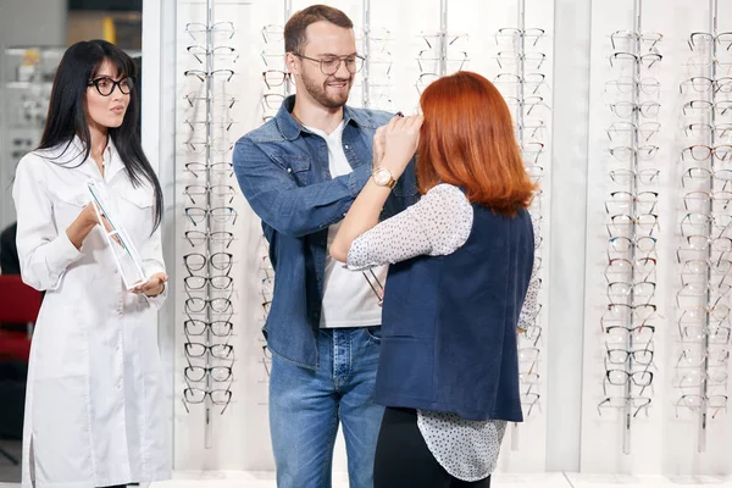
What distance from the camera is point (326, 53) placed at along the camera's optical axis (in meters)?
2.78

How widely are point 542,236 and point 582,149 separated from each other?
1.53 ft

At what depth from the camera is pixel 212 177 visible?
455 cm

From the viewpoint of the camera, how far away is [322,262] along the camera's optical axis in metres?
2.74

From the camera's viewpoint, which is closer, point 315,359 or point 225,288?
point 315,359

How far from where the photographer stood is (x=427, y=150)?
7.51ft

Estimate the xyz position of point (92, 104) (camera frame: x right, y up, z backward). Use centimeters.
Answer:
(-88, 45, -304)

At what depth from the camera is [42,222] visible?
116 inches

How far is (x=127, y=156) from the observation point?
3.14 m

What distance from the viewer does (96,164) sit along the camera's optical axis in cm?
310

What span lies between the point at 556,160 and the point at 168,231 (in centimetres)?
190

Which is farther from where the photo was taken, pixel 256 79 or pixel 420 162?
pixel 256 79

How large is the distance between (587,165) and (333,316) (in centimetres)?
226

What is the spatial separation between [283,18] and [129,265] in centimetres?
184

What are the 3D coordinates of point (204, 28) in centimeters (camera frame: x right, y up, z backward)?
(-77, 103, -452)

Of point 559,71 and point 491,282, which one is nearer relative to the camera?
point 491,282

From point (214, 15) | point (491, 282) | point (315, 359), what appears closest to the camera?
point (491, 282)

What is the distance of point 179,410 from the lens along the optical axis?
4637 millimetres

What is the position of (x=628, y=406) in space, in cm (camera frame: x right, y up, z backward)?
(126, -78, -454)

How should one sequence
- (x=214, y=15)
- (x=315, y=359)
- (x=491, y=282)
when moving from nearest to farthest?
(x=491, y=282)
(x=315, y=359)
(x=214, y=15)

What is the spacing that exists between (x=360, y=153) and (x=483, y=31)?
1.93 meters

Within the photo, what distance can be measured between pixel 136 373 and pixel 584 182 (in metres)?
2.45

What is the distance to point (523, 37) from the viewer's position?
4457 mm
